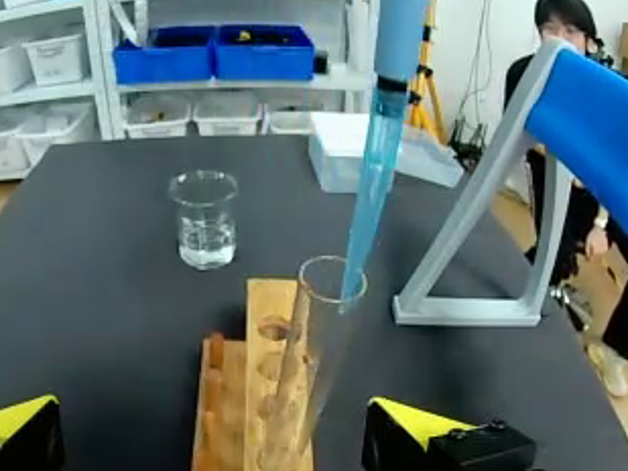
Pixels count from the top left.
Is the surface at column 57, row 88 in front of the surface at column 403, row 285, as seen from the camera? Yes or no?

No.

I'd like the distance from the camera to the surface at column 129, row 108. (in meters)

1.91 meters.

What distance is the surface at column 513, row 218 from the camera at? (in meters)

2.10 meters.

